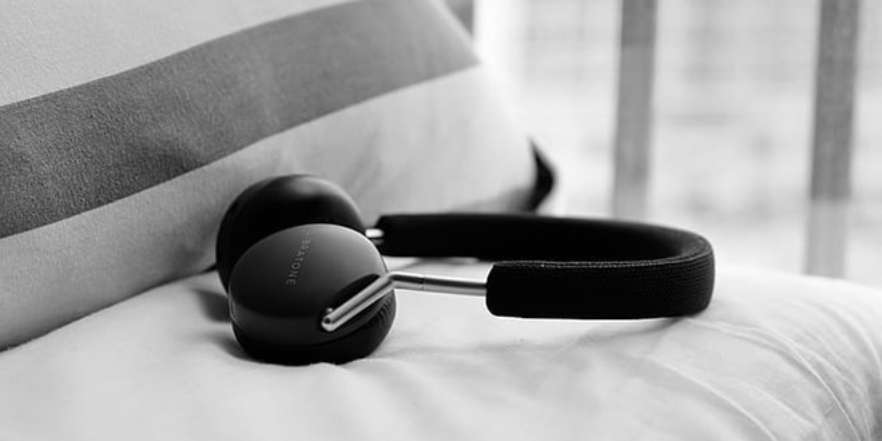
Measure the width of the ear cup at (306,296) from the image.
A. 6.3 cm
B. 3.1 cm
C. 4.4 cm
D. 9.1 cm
A
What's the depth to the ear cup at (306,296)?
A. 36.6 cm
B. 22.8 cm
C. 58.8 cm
C
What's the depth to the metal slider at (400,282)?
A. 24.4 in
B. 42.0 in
A
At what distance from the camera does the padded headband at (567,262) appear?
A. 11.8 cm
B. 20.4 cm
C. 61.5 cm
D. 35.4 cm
C
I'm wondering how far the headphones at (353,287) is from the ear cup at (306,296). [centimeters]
1.9 cm
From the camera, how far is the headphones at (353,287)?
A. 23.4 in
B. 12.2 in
A
